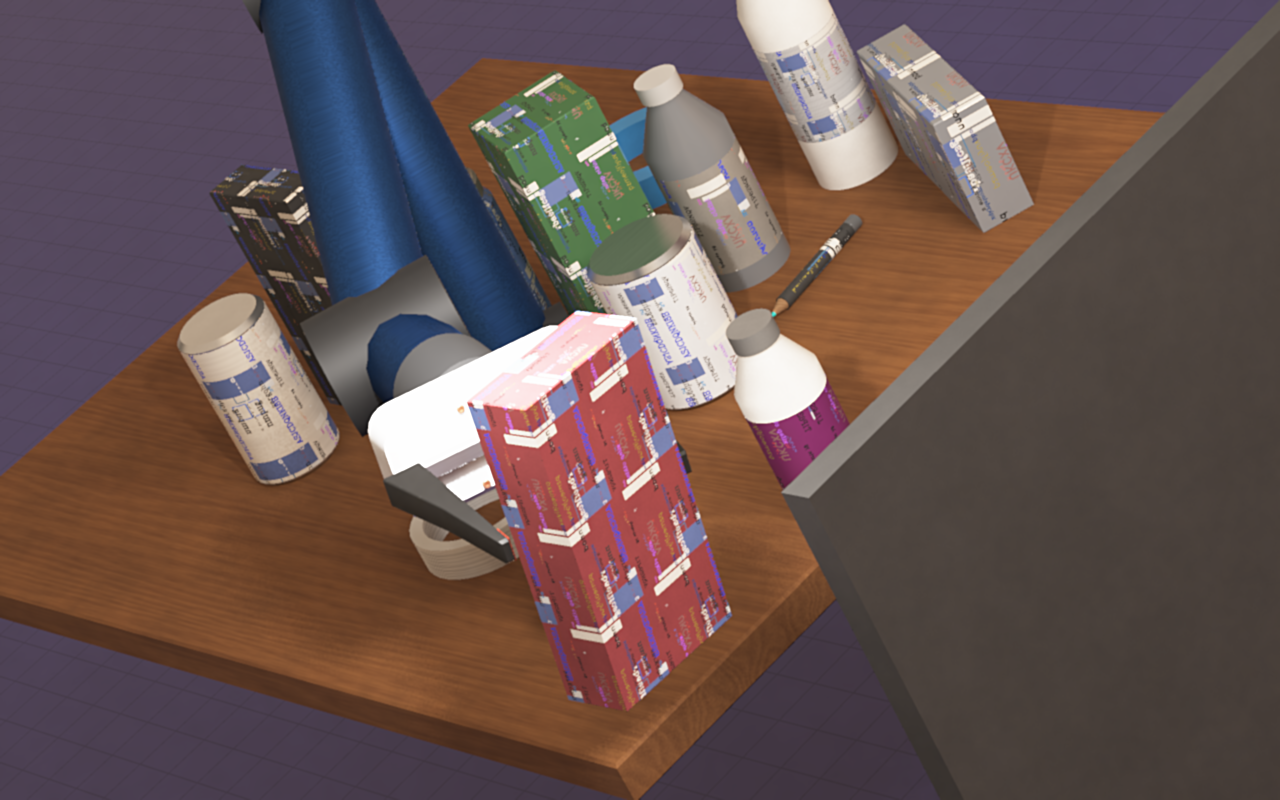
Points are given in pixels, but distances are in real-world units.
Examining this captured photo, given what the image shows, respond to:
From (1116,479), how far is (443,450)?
348 millimetres

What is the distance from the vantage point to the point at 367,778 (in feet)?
12.195

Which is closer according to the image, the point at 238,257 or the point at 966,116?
the point at 966,116

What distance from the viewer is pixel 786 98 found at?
110.98 inches

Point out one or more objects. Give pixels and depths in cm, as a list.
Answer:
- box (945, 128): 267.4 cm

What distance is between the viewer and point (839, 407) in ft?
8.166

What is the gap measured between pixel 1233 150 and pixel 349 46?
1.624 feet

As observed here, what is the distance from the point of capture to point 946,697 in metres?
2.085

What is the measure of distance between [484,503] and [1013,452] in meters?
0.676

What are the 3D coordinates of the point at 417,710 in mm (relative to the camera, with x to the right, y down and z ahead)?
(-136, 190, 2534)

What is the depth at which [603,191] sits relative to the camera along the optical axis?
271.1 centimetres

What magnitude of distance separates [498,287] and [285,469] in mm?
470

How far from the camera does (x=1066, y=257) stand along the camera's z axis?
2104 mm

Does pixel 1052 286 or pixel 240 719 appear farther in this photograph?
pixel 240 719

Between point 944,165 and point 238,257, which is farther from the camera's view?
point 238,257

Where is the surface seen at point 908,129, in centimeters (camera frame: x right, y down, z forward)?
(18.0, -18.1, 277.7)

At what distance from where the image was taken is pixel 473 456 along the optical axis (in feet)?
6.937

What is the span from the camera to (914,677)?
2.069 m
